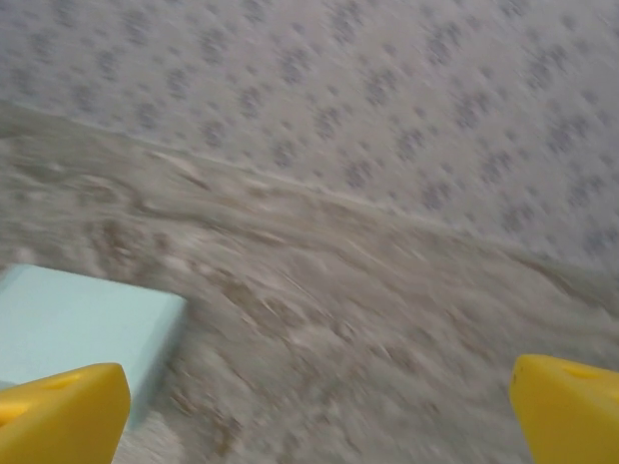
<question>delta depth point <37, 95> vs point <223, 318>?
A: 18.6 centimetres
B: 12.8 centimetres
C: 27.1 centimetres
D: 39.4 centimetres</question>
<answer>C</answer>
<question>Point <191, 9> and point <15, 247>: which of them is farther from the lens?
A: point <15, 247>
B: point <191, 9></question>
<answer>B</answer>
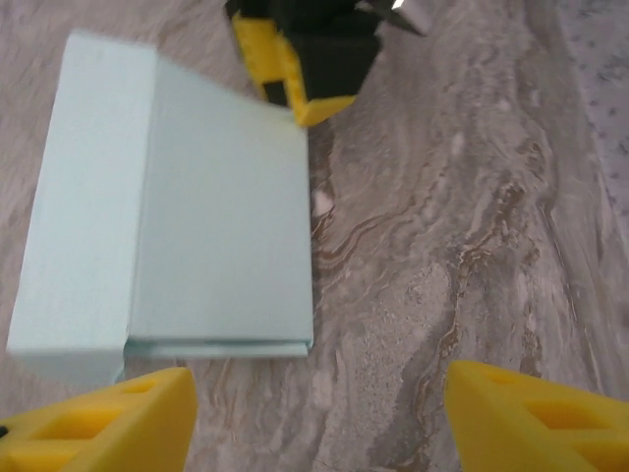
<question>delta depth point <416, 73> vs point <371, 352>?
A: 24.1 centimetres
B: 11.3 centimetres
C: 5.3 centimetres</question>
<answer>B</answer>
<question>Point <450, 444> and point <474, 133>: which of them is farther from the lens?
A: point <450, 444>
B: point <474, 133></question>
<answer>B</answer>
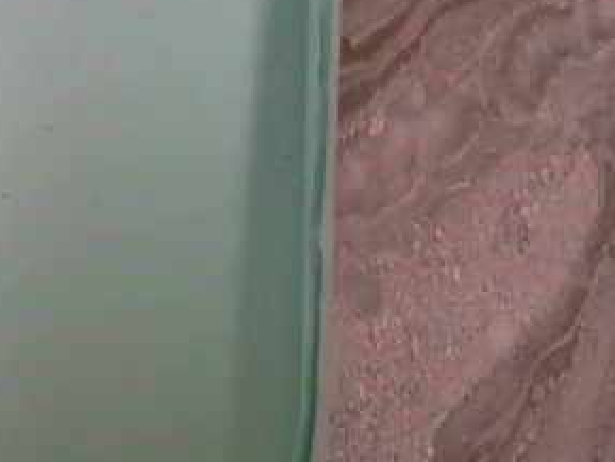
<question>Point <575, 175> and point <296, 67>: which of them is farther from the lens?
A: point <575, 175>
B: point <296, 67></question>
<answer>A</answer>
